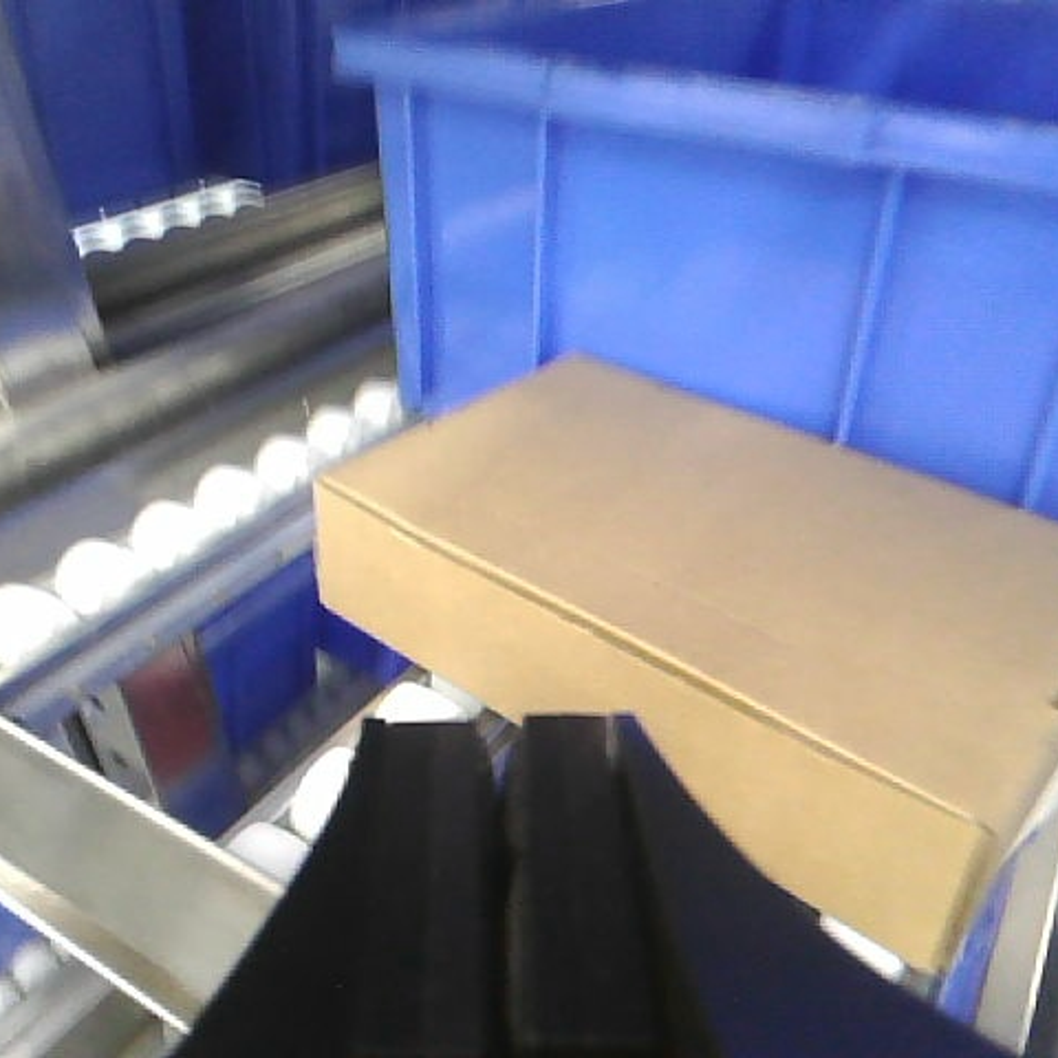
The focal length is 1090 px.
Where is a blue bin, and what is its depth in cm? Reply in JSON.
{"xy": [891, 225], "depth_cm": 36.2}
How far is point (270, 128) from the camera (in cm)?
79.7
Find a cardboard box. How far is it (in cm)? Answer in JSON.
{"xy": [862, 649], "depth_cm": 30.4}
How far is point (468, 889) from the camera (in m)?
0.085
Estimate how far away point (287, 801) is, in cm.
33.4
